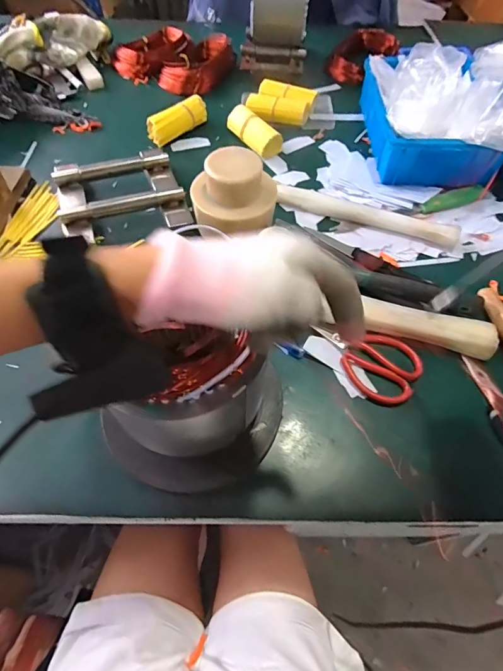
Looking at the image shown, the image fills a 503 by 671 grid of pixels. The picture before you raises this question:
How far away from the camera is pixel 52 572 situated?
3.110ft

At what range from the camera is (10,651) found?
493 mm

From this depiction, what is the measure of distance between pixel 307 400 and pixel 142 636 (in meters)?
0.342

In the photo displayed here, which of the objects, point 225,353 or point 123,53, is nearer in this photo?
point 225,353

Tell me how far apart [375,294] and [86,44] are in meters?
0.827

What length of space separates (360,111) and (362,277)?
1.466 feet

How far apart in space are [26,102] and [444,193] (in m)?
0.771

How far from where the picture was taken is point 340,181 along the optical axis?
2.116 feet

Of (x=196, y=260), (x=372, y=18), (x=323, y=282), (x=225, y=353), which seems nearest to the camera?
(x=196, y=260)

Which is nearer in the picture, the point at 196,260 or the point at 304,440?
the point at 196,260

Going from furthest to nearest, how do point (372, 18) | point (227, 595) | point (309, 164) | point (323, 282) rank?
1. point (372, 18)
2. point (309, 164)
3. point (227, 595)
4. point (323, 282)

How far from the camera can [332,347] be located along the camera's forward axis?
0.476 meters

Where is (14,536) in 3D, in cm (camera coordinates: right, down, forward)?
(-55.7, 47.3, 90.1)

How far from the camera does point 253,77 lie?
32.50 inches

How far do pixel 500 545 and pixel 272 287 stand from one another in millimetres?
1174

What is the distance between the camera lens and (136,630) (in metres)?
0.458

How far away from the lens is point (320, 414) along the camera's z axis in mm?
437

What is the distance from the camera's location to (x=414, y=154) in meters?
0.604

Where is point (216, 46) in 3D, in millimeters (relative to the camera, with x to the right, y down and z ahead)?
(-75, -621, 826)

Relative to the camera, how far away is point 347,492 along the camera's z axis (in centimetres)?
39.6

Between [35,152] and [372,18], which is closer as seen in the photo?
[35,152]

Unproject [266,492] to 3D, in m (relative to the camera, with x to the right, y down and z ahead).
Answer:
(0.016, 0.164, 0.400)

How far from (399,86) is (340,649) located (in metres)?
0.812
